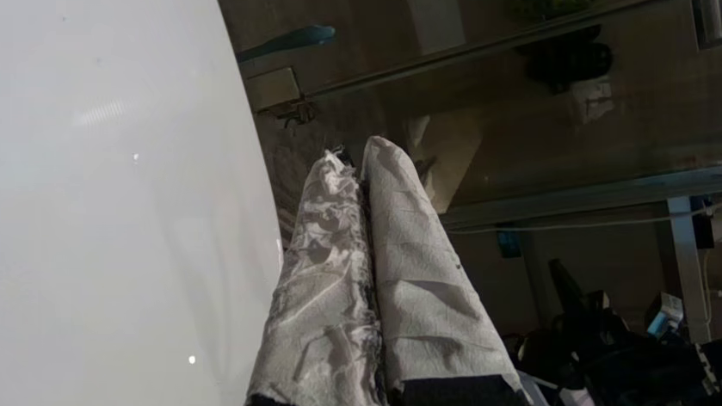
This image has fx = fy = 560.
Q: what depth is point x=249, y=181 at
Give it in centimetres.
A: roughly 52.4 cm
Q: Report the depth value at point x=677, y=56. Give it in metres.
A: roughly 1.366 m
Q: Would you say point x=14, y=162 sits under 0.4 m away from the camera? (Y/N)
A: Y
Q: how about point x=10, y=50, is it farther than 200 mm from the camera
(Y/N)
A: Y
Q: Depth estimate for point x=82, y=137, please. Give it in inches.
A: roughly 14.0 in
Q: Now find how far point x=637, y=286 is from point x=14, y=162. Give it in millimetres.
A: roughly 1244 mm
